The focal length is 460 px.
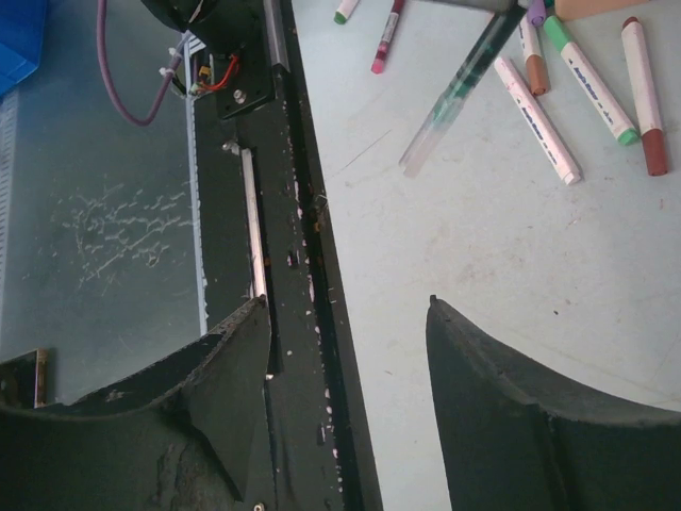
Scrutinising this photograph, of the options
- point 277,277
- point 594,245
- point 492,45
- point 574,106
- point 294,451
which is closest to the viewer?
point 492,45

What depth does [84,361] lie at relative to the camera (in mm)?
518

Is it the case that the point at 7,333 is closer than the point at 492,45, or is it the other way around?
the point at 492,45

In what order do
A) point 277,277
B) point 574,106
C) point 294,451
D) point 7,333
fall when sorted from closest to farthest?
point 574,106
point 294,451
point 277,277
point 7,333

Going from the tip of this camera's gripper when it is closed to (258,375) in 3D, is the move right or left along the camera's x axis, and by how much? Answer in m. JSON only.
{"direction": "left", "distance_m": 0.025}

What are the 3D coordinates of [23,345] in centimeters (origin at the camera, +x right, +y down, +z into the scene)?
(-39.4, 11.2, 57.5)

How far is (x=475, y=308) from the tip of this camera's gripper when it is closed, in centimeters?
22.0

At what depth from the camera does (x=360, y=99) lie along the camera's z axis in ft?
1.424

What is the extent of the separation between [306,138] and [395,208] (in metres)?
0.128

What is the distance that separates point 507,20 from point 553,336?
22.7 cm

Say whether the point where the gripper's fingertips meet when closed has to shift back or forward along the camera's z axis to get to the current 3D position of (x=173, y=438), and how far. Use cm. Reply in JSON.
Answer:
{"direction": "back", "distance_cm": 8.1}

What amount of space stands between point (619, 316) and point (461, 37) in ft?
0.872

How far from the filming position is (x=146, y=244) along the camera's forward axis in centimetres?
51.5

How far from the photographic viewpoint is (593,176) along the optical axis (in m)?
0.326

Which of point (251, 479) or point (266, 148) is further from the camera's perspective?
point (266, 148)

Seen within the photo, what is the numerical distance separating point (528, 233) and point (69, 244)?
536mm

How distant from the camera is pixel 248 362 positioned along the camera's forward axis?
116mm

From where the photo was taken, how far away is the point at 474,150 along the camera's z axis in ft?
1.221

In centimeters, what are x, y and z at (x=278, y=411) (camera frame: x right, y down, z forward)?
(-5.3, 13.4, 39.6)

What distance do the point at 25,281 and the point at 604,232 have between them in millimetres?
666

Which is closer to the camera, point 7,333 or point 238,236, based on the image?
point 238,236

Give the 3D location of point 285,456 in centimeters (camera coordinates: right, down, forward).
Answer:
(-4.6, 16.8, 38.4)

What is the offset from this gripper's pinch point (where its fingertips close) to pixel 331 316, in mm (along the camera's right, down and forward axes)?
(-10, 36, 252)

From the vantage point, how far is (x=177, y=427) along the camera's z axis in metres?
0.070

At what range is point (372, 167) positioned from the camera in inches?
16.21

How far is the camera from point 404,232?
0.384 m

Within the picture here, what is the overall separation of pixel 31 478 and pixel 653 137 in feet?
1.215
